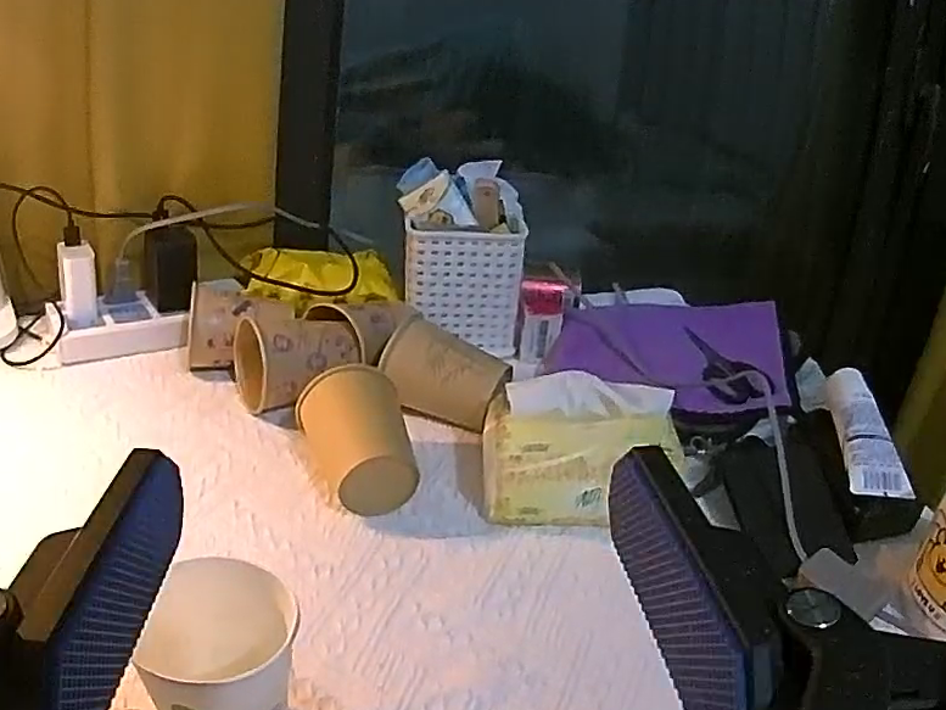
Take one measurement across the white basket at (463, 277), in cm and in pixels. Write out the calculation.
True span ≈ 9.6 cm
Edges: (406, 288), (519, 294)
Span in pixels = √((519 - 406)² + (294 - 288)²) = 113 px
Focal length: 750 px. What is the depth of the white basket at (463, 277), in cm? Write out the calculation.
Depth = focal length × true span / span in pixels = 750 × 9.6 / 113 = 63.7 cm
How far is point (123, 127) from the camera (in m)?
0.608
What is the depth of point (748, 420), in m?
0.510
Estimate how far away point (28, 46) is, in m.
0.568
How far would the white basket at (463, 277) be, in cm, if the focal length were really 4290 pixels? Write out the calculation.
Depth = focal length × true span / span in pixels = 4290 × 9.6 / 113 = 364.5 cm
